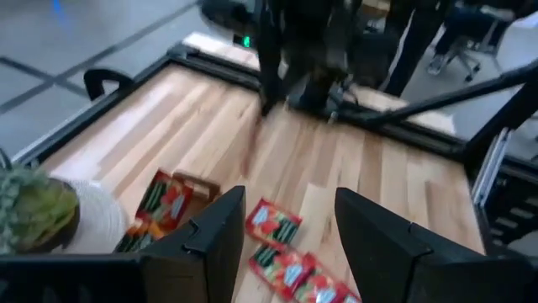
Query: Identify whether the potted succulent is left or right of the gripper in the image.
Result: Left.
Query: fingers to the red strawberry sachet located at (273, 224) how far
Result: 32.1 cm.
Query: tell me up or down in the wrist image to point at the potted succulent
Result: Down.
Query: To get the red tea sachet located at (282, 268) straight ahead of the gripper, up or down in its camera view?
Result: Down.
Query: Distance the end effector must still advance to draw even with the potted succulent?
Result: 15.8 cm.
Query: What is the remaining forward travel for the fingers to reach the red tea sachet located at (282, 268)?
Result: 20.3 cm.
